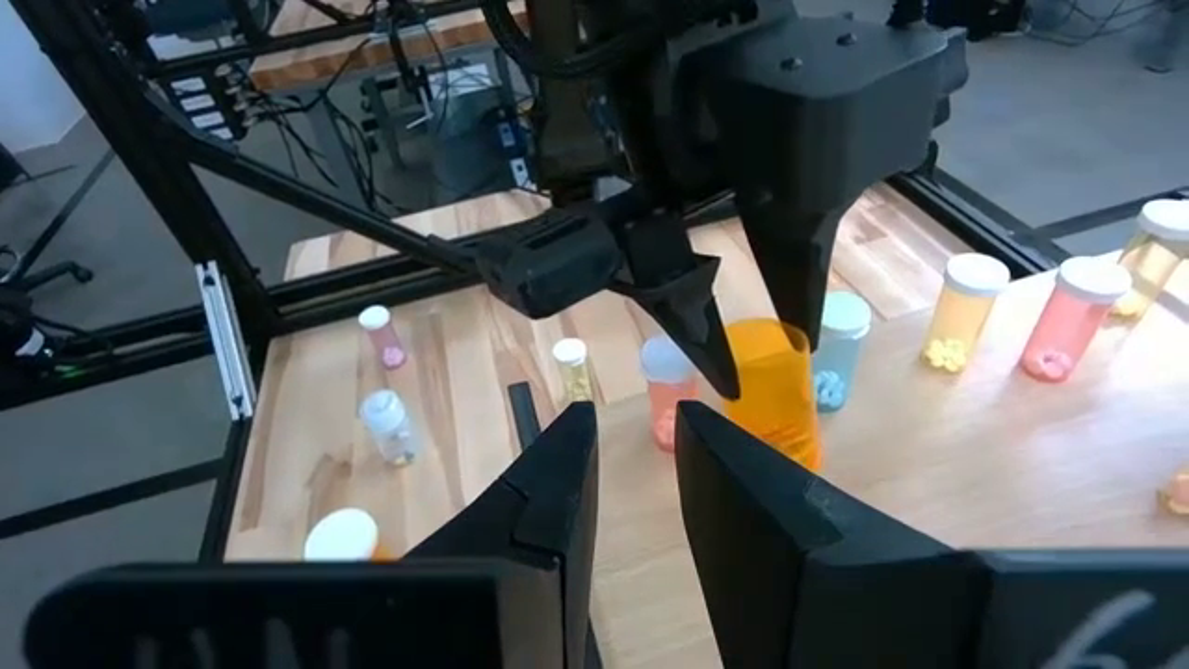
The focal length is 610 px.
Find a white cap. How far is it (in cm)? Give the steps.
Location: (344, 536)
Endpoints: (309, 534), (378, 534)
Apparent span = 378 - 309 = 69 px
Physical span ≈ 4.5 cm
Depth = focal length · physical span / apparent span = 610 · 4.5 / 69 = 39.8 cm
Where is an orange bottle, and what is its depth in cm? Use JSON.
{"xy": [773, 411], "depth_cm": 25.2}
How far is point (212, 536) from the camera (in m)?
0.477
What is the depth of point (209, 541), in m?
0.473
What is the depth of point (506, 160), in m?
2.259
